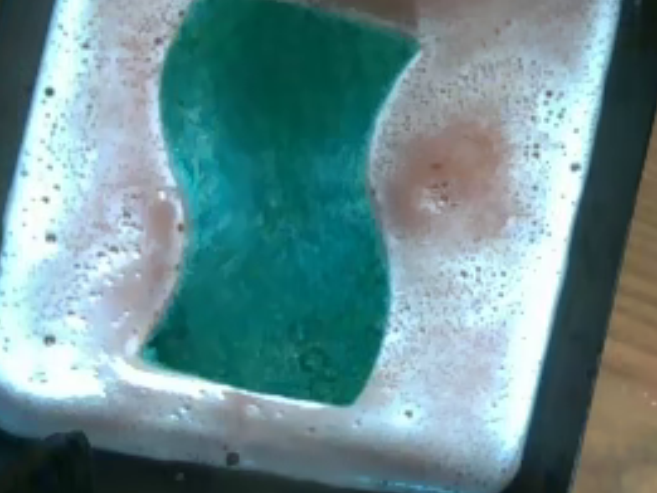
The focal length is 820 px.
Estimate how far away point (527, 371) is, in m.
0.28
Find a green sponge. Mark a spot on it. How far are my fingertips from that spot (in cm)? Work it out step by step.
Where the fingertips would meet: at (418, 478), depth ~ 9.5 cm
Green sponge: at (283, 71), depth ~ 25.6 cm
Ahead = object depth - fingertip depth = 25.6 - 9.5 = 16.1 cm
Right of the fingertips ~ -4.4 cm
Down from the fingertips ~ -7.1 cm
Total distance = sqrt(ahead**2 + right**2 + down**2) = sqrt(16.1**2 + (-4.4)**2 + (-7.1)**2) = 18.1 cm
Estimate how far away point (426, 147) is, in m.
0.27
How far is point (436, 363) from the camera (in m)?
0.27
